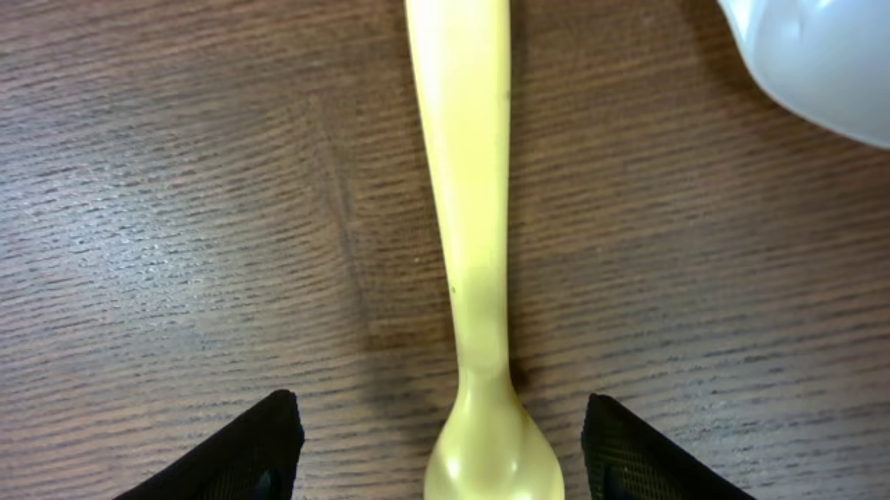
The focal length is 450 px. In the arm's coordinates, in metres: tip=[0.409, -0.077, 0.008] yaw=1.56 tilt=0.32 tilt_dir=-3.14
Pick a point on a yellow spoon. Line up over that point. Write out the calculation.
Yellow spoon: pixel (492, 460)
Spot straight below the gripper: (441, 378)
Error right in the picture: about 0.012 m
Error up in the picture: about -0.015 m
Picture right, in the arm's axes = (cos(yaw), sin(yaw)) = (cos(1.56), sin(1.56)) = (0.011, 1.000)
Picture up, in the arm's axes = (-sin(yaw), cos(yaw)) = (-1.000, 0.011)
Move = error right * picture right + error up * picture up = 0.012 * (0.011, 1.000) + (-0.015) * (-1.000, 0.011) = (0.015, 0.012) m
New position = tip + move = (0.409, -0.077) + (0.015, 0.012) = (0.424, -0.065) m
Distance to move = sqrt(0.015^2 + 0.012^2) = 0.019 m
Lined up already (within 0.02 m)? 0.019 < 0.02, so yes
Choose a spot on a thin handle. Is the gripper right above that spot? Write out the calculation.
Thin handle: pixel (459, 28)
Spot straight below the gripper: (441, 378)
Error right in the picture: about 0.003 m
Error up in the picture: about 0.080 m
Picture right, in the arm's axes = (cos(yaw), sin(yaw)) = (cos(1.56), sin(1.56)) = (0.011, 1.000)
Picture up, in the arm's axes = (-sin(yaw), cos(yaw)) = (-1.000, 0.011)
Move = error right * picture right + error up * picture up = 0.003 * (0.011, 1.000) + 0.080 * (-1.000, 0.011) = (-0.080, 0.004) m
New position = tip + move = (0.409, -0.077) + (-0.080, 0.004) = (0.329, -0.073) m
Distance to move = sqrt((-0.080)^2 + 0.004^2) = 0.080 m
Lined up (within 0.02 m)? 0.080 >= 0.02, so no
